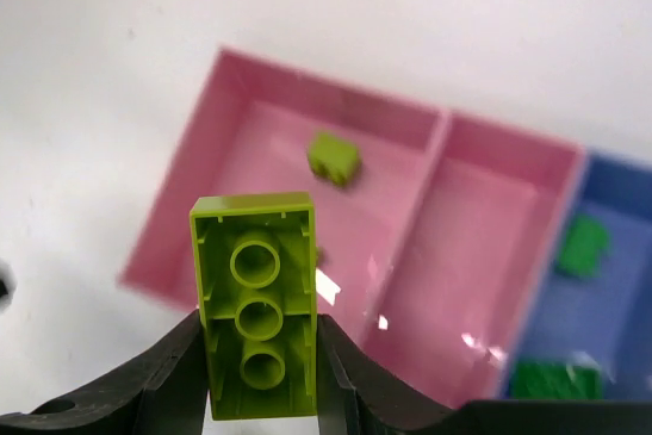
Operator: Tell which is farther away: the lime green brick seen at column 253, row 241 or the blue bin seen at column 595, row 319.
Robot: The blue bin
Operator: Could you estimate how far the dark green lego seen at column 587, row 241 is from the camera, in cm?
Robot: 27.0 cm
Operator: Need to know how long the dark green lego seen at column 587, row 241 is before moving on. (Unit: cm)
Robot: 3.5 cm
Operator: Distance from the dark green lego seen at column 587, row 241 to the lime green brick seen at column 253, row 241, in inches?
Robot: 9.3 in
